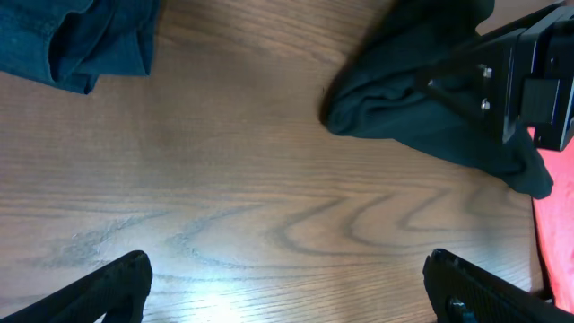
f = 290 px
Between the spot at (515, 226) and the spot at (254, 105), what's closest to the camera? The spot at (254, 105)
Depth reading at the black garment at (404, 108) in centimeters? 40.0 cm
Depth reading at the spot at (458, 42) in centimeters? 41.5 cm
Depth-wise, which is further back, the spot at (538, 260) or the spot at (7, 142)? The spot at (538, 260)
